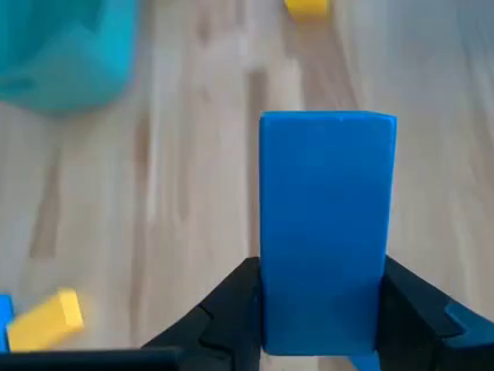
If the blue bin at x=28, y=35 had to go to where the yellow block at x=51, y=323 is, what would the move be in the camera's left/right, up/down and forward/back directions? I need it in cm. right by 7.9 centimeters, down by 26.2 centimeters, back by 9.0 centimeters
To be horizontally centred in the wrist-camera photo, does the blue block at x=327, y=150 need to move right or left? left
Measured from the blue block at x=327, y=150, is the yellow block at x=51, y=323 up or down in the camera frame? down
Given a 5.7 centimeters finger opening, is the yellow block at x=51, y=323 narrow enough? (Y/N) Y
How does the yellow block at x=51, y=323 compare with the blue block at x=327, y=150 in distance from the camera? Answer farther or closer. farther
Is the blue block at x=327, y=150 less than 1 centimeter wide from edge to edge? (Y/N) N
